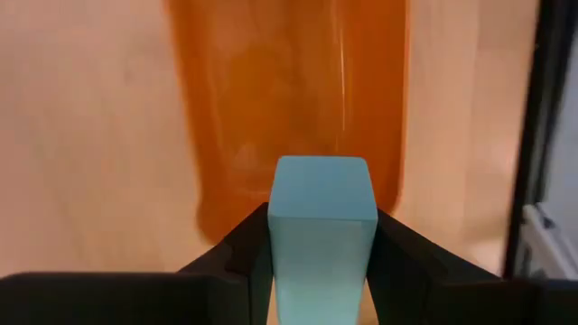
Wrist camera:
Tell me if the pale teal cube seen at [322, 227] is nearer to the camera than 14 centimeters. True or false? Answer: True.
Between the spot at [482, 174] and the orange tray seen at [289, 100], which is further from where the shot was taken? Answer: The spot at [482, 174].
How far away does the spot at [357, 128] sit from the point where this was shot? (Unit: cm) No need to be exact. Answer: Roughly 22 centimeters.
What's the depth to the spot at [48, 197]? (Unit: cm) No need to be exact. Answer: Roughly 19 centimeters.
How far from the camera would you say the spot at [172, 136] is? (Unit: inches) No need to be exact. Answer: Roughly 8 inches.
